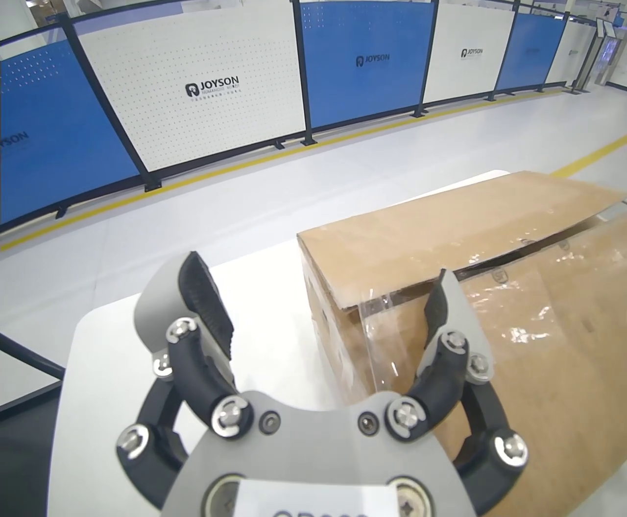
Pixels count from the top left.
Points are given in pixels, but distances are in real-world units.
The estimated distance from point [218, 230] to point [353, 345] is 5 ft.
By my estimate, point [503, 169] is 6 ft from the camera.
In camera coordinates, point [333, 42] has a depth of 6 ft.
